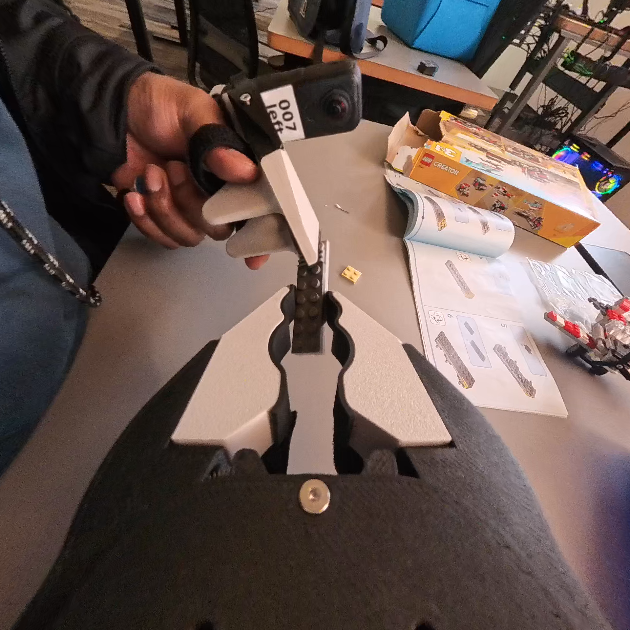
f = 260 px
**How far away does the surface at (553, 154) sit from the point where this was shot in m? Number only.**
2.028

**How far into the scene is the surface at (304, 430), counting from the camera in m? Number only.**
0.181

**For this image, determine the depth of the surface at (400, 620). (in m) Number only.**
0.038

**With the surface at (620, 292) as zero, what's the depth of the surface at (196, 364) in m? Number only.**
-0.273

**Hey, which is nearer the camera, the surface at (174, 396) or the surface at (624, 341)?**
surface at (174, 396)

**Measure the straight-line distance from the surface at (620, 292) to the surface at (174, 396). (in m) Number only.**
0.535

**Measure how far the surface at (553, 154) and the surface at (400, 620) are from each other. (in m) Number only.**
2.981

